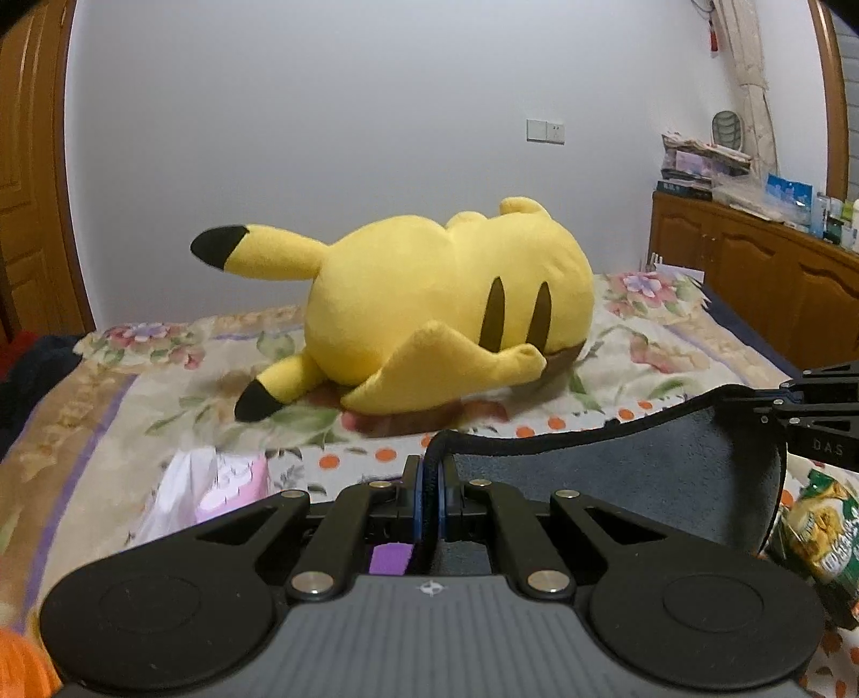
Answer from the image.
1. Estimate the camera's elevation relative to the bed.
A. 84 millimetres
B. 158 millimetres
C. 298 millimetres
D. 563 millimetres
C
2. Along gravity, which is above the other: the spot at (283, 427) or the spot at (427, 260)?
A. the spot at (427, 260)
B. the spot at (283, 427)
A
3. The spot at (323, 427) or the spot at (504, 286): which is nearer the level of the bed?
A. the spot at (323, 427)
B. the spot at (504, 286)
A
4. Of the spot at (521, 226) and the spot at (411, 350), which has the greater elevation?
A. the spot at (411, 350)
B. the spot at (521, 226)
B
